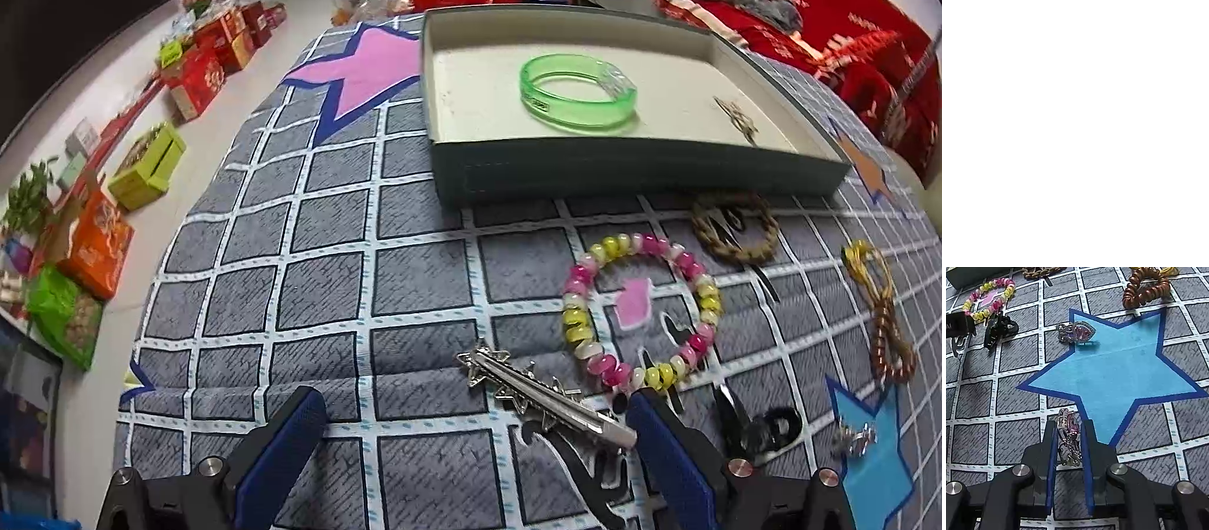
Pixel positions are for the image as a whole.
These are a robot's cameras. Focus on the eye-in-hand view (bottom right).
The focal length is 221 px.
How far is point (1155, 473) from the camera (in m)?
0.12
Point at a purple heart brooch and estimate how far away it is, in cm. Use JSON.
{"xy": [1079, 334], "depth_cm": 17.3}
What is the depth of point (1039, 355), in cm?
18.4
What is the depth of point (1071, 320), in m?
0.20
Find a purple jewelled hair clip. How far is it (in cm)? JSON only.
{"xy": [1068, 434], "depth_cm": 12.7}
